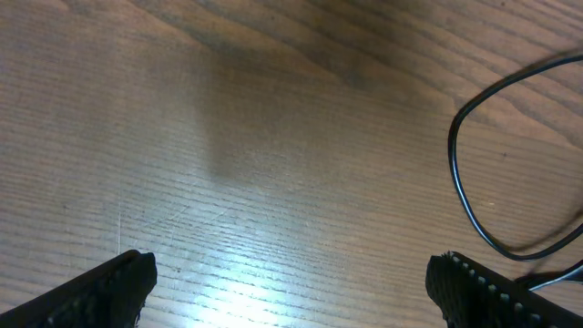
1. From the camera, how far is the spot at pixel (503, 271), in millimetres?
218 mm
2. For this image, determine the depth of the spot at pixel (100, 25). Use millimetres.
166 mm
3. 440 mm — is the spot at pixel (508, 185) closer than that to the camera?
Yes
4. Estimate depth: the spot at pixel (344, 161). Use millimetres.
193 mm
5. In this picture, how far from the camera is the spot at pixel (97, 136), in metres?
0.172 m
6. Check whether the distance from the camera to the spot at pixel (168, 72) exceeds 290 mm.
No
